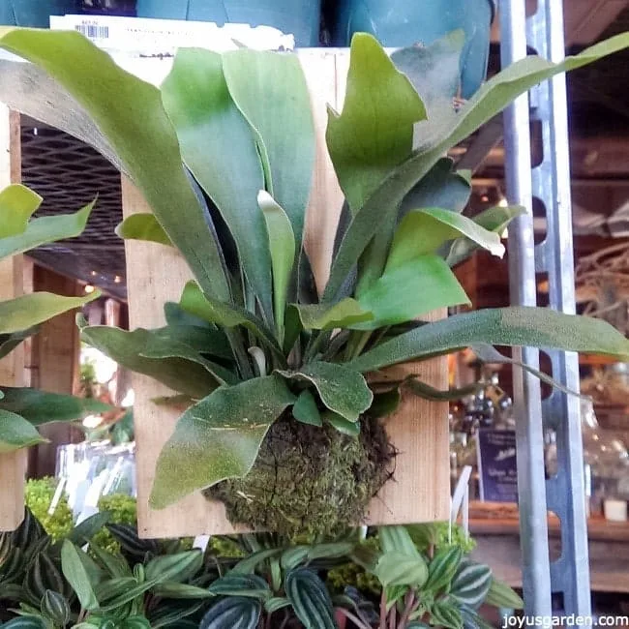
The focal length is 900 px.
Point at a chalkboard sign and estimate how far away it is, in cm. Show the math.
Position in the image: (497, 465)
Edge pixels: (494, 430), (500, 501)
Apparent size = sqrt((500 - 494)^2 + (501 - 430)^2) = 71 px
Real size ≈ 14.8 cm
Depth = focal length * real size / apparent size = 900 * 14.8 / 71 = 187.6 cm
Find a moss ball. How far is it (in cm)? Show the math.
Position in the image: (309, 478)
Edge pixels: (206, 495), (394, 451)
Apparent size = sqrt((394 - 206)^2 + (495 - 451)^2) = 193 px
Real size ≈ 16.5 cm
Depth = focal length * real size / apparent size = 900 * 16.5 / 193 = 76.9 cm
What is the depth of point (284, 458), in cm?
75.7
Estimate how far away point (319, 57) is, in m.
0.853
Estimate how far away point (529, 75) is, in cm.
66.2
